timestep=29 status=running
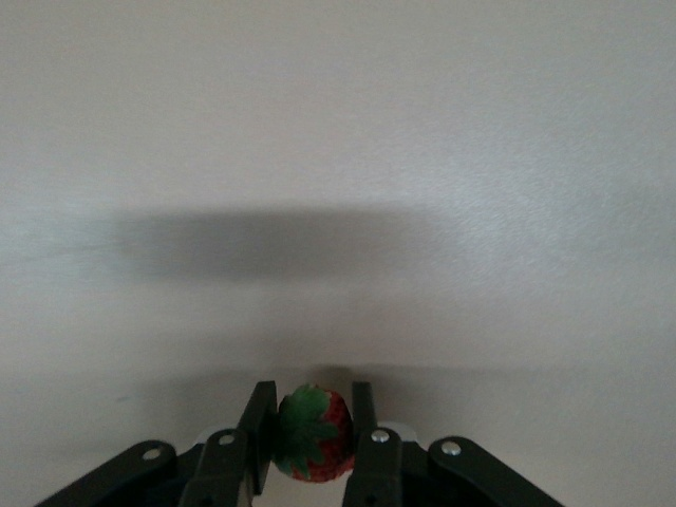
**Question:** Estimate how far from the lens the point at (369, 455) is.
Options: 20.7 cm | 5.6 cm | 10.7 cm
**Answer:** 10.7 cm

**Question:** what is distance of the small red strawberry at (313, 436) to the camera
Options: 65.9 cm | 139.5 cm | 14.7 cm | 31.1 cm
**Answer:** 14.7 cm

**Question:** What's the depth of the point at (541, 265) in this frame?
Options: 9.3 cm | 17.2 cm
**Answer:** 17.2 cm

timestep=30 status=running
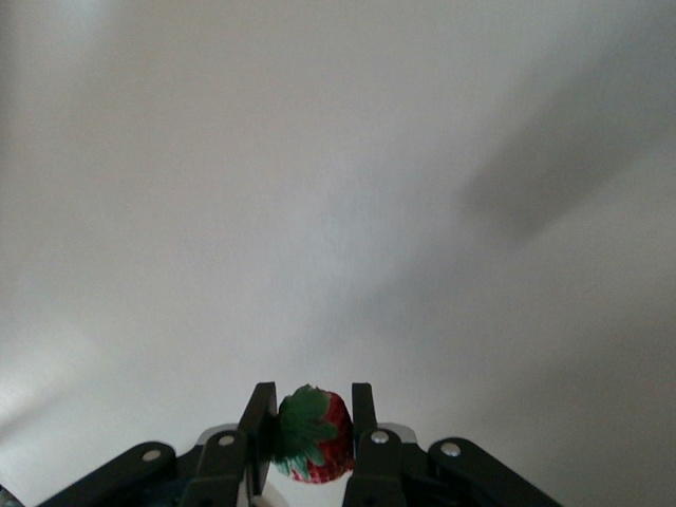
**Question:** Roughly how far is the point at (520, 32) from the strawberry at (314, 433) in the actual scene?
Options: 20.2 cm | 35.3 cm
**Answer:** 20.2 cm

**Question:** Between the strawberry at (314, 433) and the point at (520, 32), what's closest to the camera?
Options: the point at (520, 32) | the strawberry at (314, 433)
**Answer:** the strawberry at (314, 433)

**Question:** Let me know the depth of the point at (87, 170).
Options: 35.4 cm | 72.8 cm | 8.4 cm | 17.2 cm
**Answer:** 35.4 cm

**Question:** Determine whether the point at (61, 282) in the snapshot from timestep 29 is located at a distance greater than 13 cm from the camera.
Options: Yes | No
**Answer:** Yes

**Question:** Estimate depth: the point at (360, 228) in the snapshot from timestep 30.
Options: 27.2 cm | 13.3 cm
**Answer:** 27.2 cm

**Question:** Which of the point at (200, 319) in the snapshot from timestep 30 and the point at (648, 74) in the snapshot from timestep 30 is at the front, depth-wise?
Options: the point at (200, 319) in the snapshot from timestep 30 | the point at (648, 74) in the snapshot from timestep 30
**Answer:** the point at (648, 74) in the snapshot from timestep 30

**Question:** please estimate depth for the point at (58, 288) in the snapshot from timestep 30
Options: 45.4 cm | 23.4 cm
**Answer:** 45.4 cm

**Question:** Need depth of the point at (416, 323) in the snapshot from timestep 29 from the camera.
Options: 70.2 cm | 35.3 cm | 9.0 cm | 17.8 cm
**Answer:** 17.8 cm

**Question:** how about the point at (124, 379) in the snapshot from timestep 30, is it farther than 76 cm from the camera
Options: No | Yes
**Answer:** No

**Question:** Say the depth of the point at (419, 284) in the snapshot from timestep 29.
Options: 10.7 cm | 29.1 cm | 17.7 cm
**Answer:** 17.7 cm

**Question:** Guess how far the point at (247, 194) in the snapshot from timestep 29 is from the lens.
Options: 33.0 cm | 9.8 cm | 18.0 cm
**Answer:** 18.0 cm

